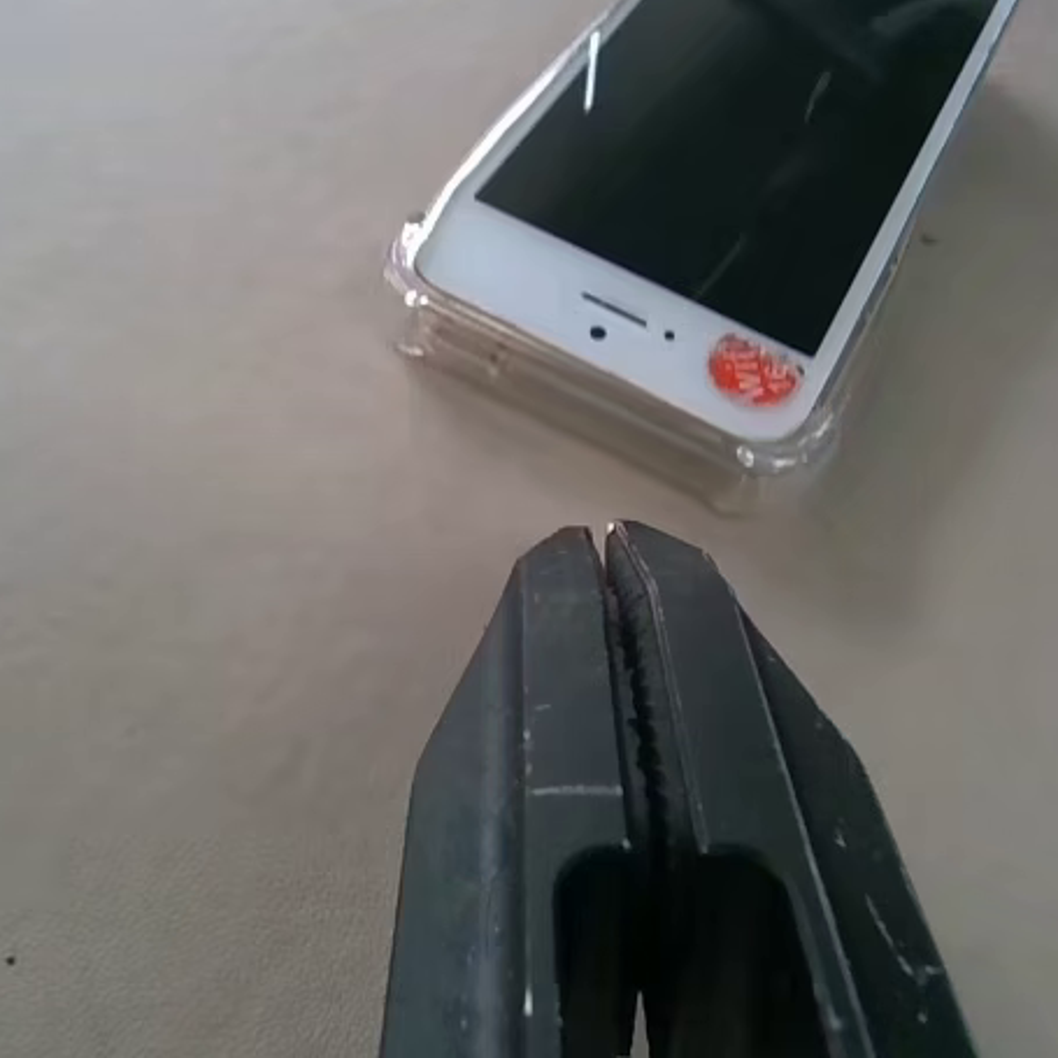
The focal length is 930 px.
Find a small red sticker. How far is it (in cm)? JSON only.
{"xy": [752, 373], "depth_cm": 11.5}
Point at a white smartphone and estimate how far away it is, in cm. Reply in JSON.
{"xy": [689, 208], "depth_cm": 12.7}
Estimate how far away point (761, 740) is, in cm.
6.3
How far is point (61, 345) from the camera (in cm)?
11.9
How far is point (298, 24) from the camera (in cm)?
15.1
